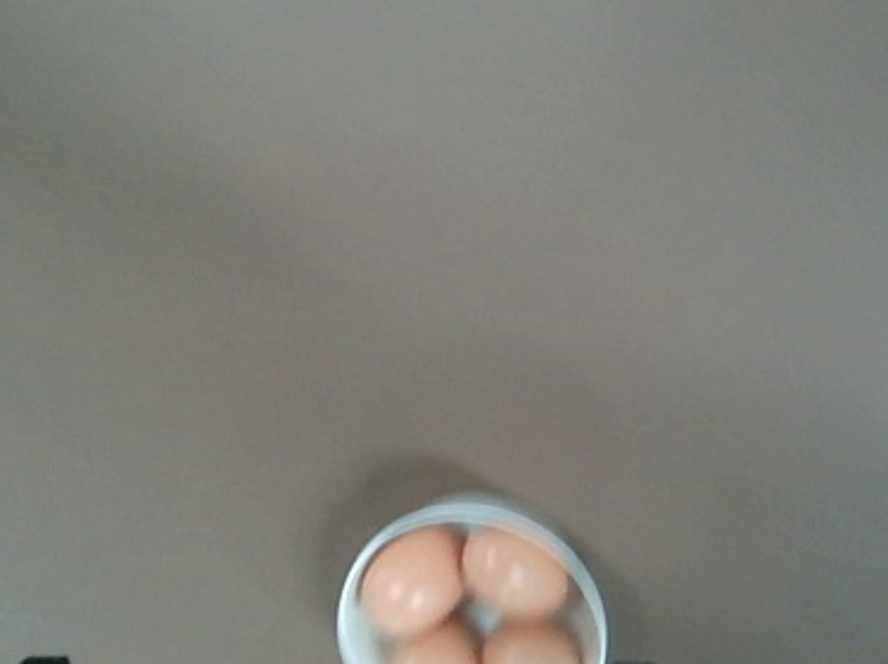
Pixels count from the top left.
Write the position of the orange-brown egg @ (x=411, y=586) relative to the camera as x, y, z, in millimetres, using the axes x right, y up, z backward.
(1, -104, -401)
